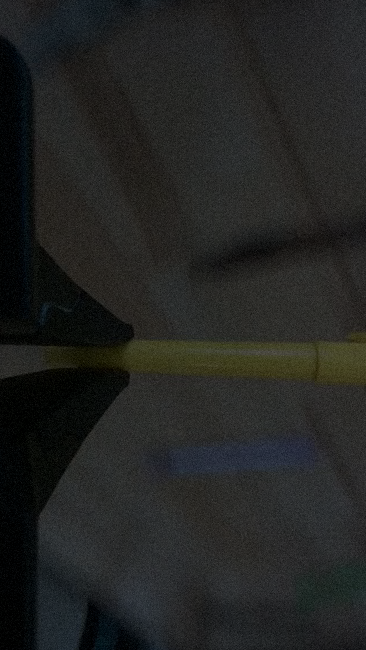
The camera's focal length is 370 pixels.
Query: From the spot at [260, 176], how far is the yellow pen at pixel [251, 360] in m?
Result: 0.120 m.
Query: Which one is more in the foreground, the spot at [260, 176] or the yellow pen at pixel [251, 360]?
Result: The yellow pen at pixel [251, 360].
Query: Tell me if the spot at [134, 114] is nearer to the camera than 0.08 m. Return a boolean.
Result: False
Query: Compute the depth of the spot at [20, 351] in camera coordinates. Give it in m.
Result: 0.251 m.
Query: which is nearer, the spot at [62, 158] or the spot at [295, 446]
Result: The spot at [62, 158].
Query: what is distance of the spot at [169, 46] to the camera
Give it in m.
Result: 0.154 m.
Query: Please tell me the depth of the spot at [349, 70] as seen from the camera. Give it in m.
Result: 0.155 m.
